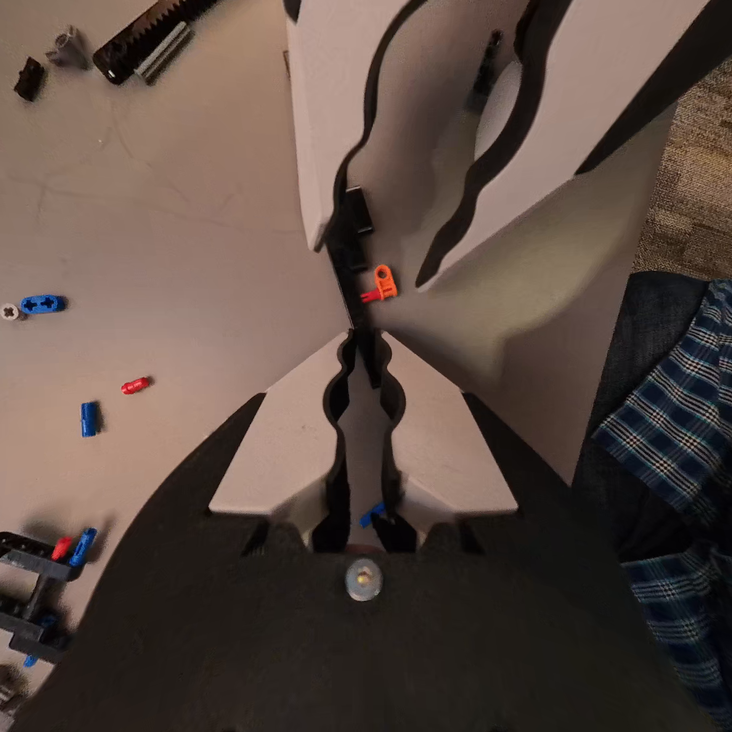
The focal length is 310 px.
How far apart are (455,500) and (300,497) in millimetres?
33

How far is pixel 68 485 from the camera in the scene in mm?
147

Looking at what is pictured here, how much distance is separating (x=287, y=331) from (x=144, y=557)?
4.29 inches

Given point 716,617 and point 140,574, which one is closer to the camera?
point 140,574

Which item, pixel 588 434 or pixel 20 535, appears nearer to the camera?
pixel 20 535

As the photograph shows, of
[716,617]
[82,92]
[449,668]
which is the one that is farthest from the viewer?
[716,617]

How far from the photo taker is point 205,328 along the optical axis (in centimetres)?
14.8

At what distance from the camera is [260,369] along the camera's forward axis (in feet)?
0.496

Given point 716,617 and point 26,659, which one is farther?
point 716,617

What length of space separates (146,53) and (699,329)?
0.331 meters

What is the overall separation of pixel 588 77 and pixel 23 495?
25.7 centimetres

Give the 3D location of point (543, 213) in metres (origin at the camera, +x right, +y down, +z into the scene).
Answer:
(0.091, -0.078, 0.158)

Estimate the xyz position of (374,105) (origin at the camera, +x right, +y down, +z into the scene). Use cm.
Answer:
(0.2, -7.1, 8.4)

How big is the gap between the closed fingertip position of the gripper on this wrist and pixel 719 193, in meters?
1.379

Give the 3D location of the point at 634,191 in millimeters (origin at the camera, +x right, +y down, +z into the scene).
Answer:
(140, -91, 160)

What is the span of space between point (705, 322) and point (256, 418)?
268mm

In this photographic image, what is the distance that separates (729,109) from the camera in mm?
895

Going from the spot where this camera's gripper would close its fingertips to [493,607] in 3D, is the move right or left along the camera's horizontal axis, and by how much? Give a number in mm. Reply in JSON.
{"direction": "right", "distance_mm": 19}

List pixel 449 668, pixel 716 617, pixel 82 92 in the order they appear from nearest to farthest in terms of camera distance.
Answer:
pixel 449 668 < pixel 82 92 < pixel 716 617

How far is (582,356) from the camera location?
0.537 ft

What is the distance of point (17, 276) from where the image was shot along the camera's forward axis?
0.459 feet

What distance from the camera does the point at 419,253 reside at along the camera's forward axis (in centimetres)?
15.4

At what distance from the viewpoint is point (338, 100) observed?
0.253ft

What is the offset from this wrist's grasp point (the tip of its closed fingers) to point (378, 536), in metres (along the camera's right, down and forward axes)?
(0.006, 0.104, 0.007)

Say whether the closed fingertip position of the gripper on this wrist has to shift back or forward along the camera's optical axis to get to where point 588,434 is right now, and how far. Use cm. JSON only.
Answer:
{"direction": "forward", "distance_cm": 4.4}

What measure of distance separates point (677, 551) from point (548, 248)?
206 mm

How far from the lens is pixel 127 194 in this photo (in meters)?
0.142
